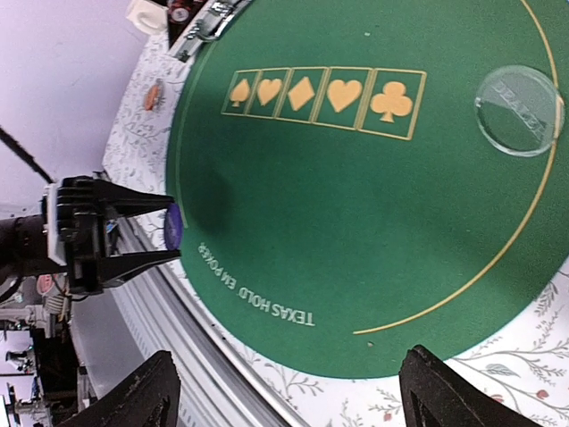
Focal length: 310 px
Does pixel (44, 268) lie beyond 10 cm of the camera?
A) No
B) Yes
B
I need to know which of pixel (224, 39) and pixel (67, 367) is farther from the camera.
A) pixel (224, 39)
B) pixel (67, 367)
B
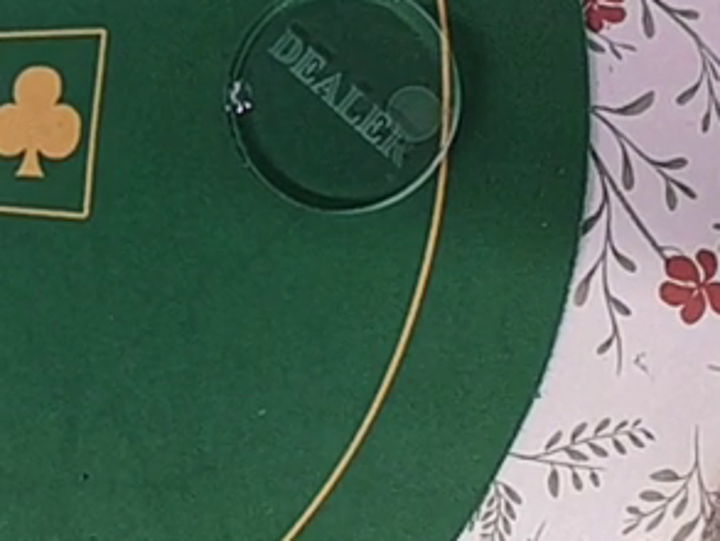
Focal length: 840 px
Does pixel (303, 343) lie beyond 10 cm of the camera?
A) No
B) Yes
B
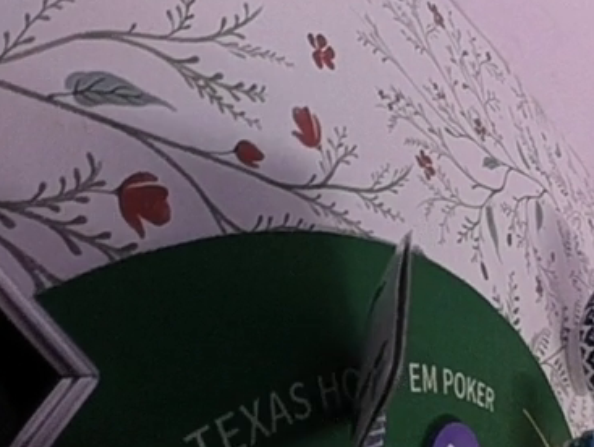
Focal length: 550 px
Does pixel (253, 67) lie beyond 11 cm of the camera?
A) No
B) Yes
B
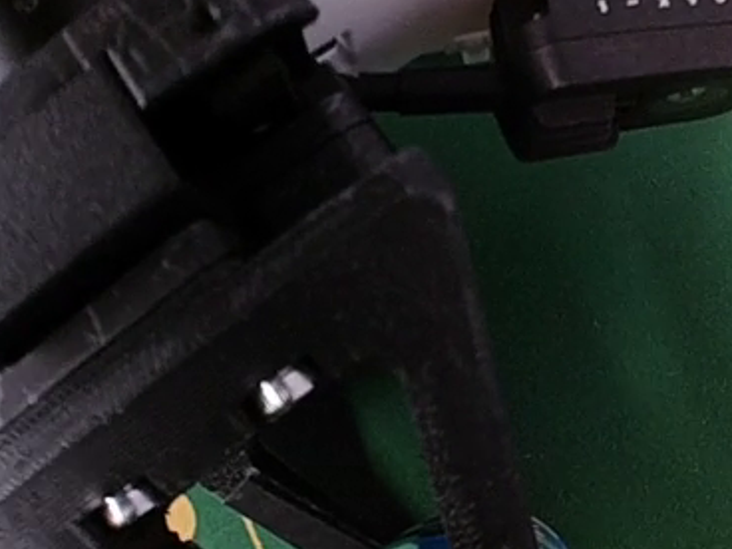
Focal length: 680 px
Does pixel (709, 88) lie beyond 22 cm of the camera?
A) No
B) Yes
A
